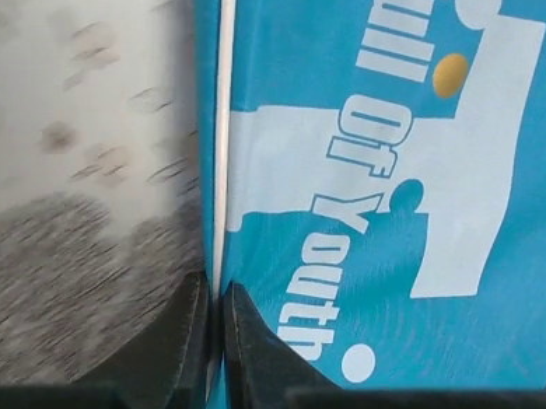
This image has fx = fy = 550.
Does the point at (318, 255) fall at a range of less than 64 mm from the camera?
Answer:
no
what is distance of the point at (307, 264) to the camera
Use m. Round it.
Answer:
about 0.15 m
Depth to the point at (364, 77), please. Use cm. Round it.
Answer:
about 14 cm
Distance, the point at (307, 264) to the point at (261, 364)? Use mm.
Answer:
about 67 mm
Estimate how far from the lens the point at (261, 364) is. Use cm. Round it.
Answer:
about 9 cm
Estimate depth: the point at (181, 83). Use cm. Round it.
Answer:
about 13 cm
